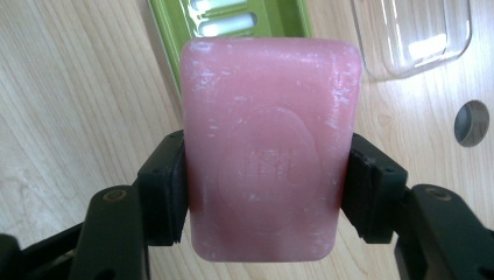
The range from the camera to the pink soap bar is 0.070 m.
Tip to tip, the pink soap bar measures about 0.067 m.
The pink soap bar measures 0.047 m across.
